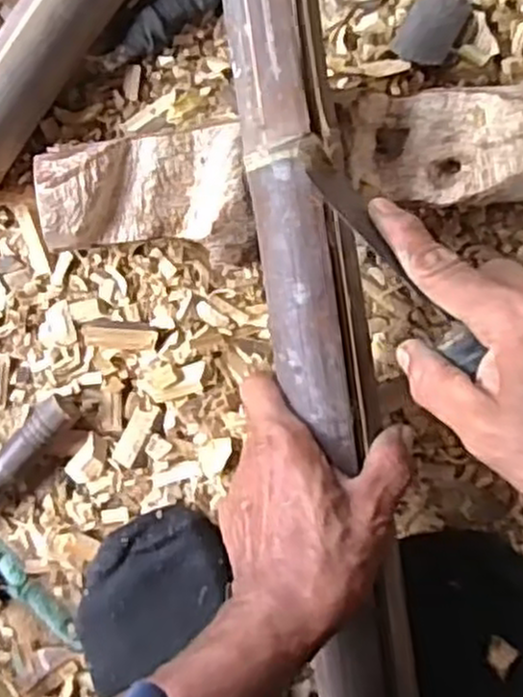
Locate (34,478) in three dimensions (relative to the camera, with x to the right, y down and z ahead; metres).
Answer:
(-0.163, 0.090, 0.542)

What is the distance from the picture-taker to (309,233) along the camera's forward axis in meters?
0.444

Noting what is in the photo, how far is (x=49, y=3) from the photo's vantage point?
18.20 inches

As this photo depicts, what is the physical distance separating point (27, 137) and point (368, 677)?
1.291 feet

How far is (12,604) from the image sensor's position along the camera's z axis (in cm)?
54.2

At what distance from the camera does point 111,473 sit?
1.761 ft

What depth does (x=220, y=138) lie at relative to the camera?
48.7 cm

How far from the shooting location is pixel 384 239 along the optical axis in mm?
393

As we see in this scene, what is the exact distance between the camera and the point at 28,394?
53.8 centimetres

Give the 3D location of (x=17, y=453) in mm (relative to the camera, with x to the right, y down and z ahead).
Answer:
(-167, 70, 517)

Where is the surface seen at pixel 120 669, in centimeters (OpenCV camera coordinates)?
(-9.5, 20.5, 52.4)

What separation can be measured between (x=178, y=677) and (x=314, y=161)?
0.266 m

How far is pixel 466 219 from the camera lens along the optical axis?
542 millimetres

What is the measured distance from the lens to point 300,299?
1.478ft

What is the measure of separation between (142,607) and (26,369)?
17.5cm

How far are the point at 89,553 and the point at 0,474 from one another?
0.269 feet

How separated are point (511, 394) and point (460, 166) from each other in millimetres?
195
